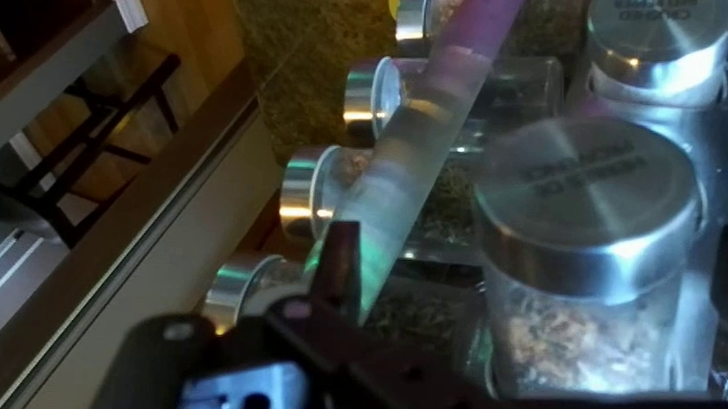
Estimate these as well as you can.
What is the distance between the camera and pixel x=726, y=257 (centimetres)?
14.9
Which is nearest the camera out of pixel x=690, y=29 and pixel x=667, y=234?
pixel x=667, y=234
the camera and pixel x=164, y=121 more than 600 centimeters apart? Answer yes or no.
no
